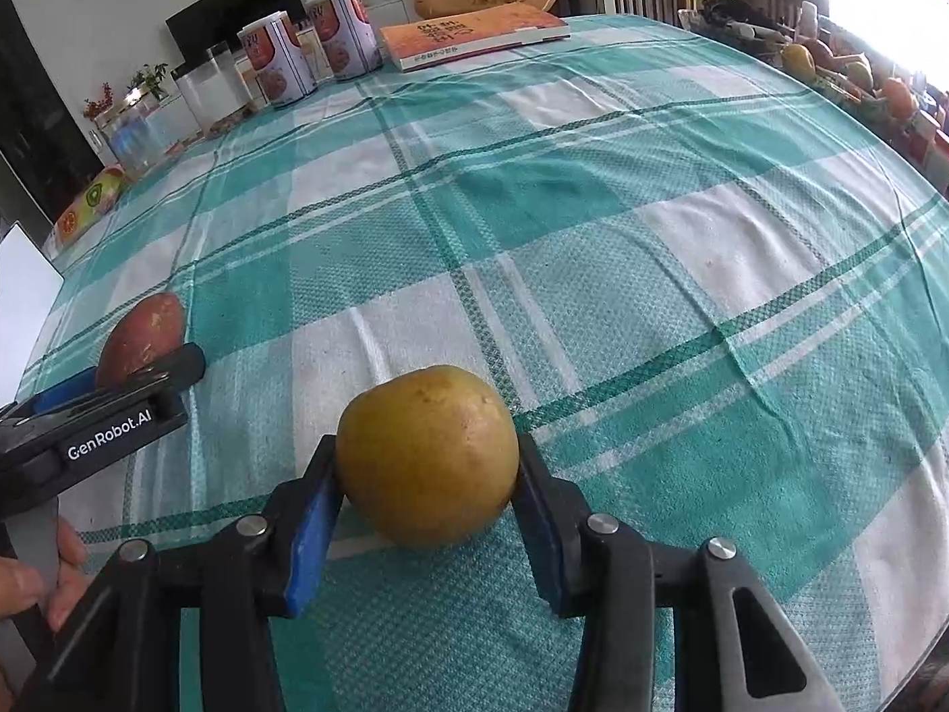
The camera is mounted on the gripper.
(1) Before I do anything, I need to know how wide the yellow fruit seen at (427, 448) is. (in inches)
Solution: roughly 1.8 inches
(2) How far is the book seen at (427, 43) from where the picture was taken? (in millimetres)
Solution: roughly 381 millimetres
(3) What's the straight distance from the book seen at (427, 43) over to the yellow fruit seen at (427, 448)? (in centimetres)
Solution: roughly 45.9 centimetres
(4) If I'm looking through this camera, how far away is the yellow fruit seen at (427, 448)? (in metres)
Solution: roughly 0.091 metres
